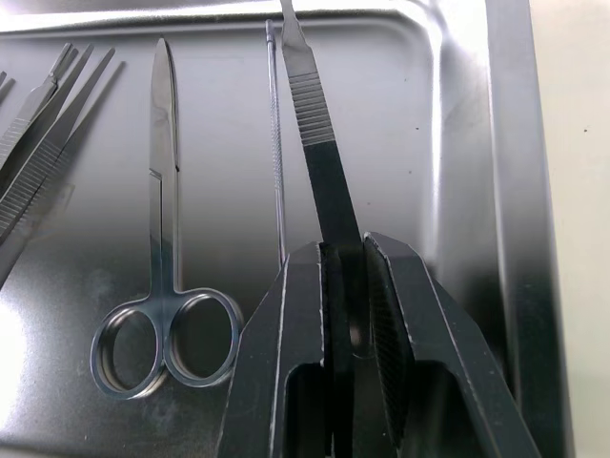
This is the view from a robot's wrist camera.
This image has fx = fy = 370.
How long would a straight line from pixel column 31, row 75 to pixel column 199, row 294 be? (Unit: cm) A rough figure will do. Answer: around 12 cm
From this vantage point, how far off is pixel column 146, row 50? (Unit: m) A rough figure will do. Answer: around 0.15 m
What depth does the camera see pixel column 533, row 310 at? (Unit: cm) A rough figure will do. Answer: around 9 cm
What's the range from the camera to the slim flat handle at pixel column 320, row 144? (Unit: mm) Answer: around 107 mm
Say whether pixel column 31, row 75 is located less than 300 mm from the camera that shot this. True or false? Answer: true
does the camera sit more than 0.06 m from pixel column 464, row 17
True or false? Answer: true
